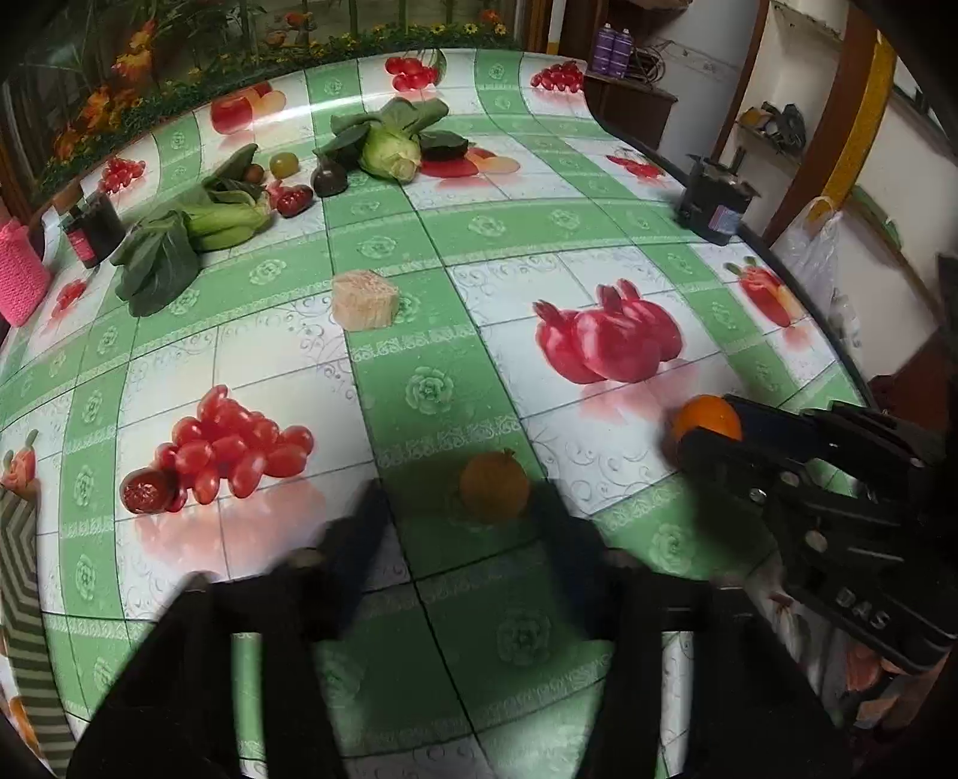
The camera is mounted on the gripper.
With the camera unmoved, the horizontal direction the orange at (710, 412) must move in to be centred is left.
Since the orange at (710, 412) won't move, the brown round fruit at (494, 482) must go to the right in the image to meet it.
